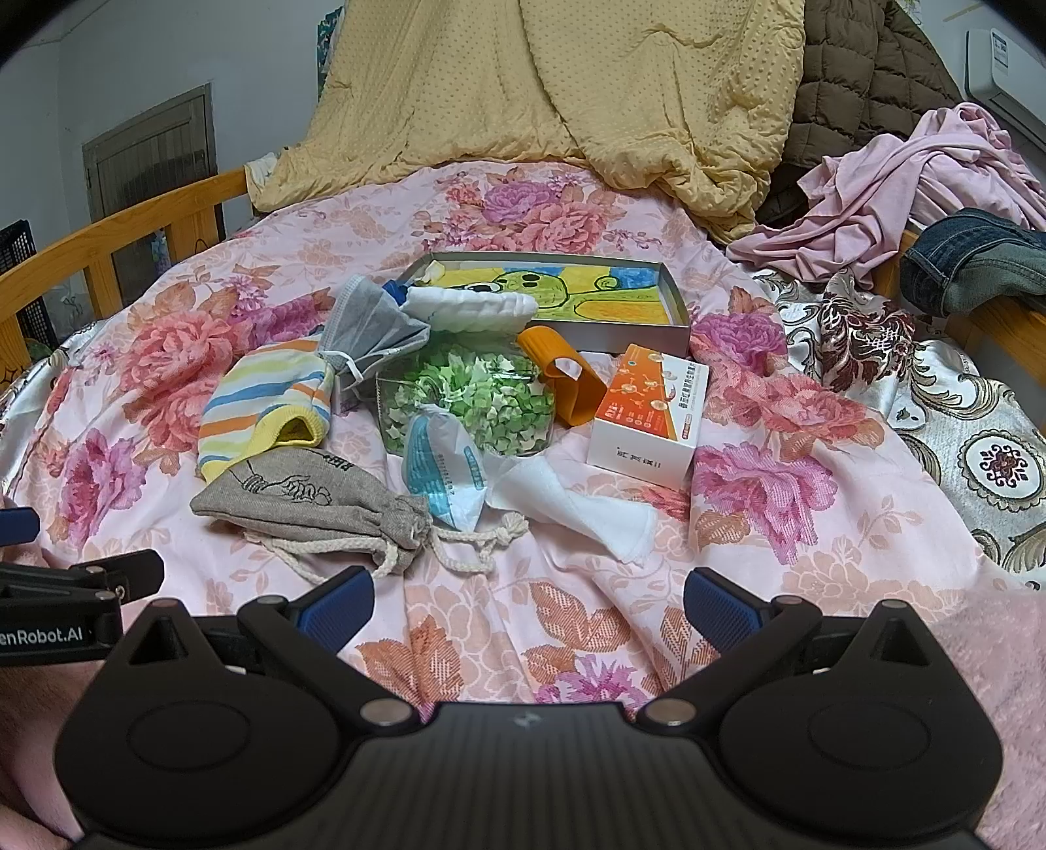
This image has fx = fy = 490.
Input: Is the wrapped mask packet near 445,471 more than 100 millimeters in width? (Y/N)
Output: N
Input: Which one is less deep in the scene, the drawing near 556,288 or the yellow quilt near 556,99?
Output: drawing
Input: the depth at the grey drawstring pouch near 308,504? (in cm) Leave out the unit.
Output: 25.2
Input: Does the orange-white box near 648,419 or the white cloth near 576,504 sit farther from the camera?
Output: orange-white box
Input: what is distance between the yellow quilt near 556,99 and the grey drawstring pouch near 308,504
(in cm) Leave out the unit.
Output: 96.0
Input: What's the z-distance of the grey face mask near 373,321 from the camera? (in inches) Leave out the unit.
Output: 13.8
